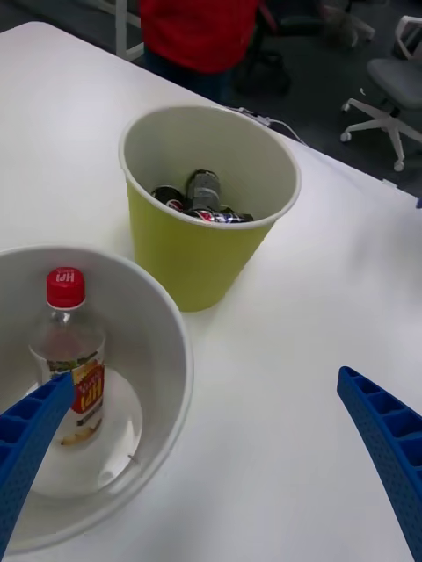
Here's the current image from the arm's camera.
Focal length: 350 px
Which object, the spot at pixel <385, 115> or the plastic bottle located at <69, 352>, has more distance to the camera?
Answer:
The spot at pixel <385, 115>
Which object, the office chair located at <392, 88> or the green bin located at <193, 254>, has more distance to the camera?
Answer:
The office chair
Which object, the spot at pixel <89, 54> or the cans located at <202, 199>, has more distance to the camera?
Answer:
The spot at pixel <89, 54>
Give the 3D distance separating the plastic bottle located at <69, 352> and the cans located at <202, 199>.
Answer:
25.8 cm
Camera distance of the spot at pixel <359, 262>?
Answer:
66.0 cm
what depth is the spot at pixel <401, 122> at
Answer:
242.8 cm
